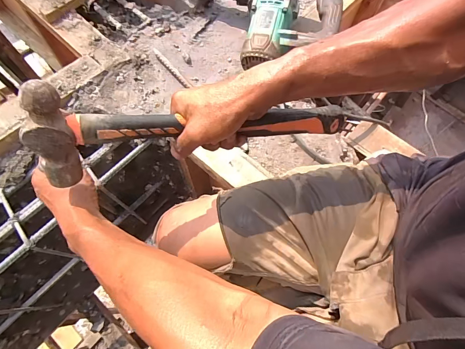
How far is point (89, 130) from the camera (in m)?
0.306
